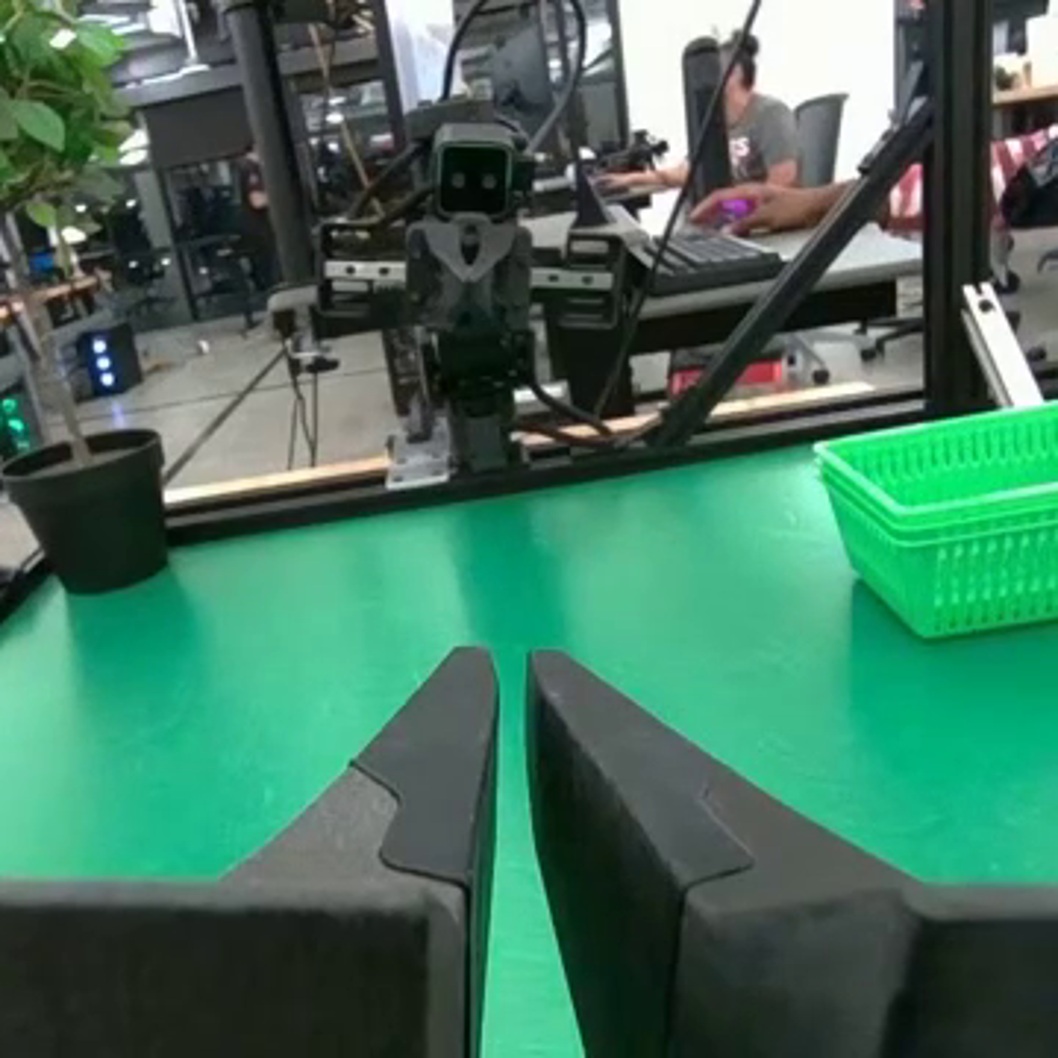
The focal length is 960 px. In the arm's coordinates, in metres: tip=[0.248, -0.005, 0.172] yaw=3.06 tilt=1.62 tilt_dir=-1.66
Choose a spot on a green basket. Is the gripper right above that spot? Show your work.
Green basket: pixel (1041, 515)
Going straight down, the gripper lands: below the image
Error right in the image ≈ 0.249 m
Error up in the image ≈ 0.303 m
Image right, in the arm's axes = (cos(yaw), sin(yaw)) = (cos(3.06), sin(3.06)) = (-0.997, 0.082)
Image up, in the arm's axes = (-sin(yaw), cos(yaw)) = (-0.082, -0.997)
Move = error right × image right + error up × image up = 0.249 × (-0.997, 0.082) + 0.303 × (-0.082, -0.997) = (-0.273, -0.282) m
Target = tip + move = (0.248, -0.005) + (-0.273, -0.282) = (-0.025, -0.287) m
Length of the move = √((-0.273)² + (-0.282)²) = 0.392 m
Lined up (within 0.02 m)? 0.392 ≥ 0.02, so no
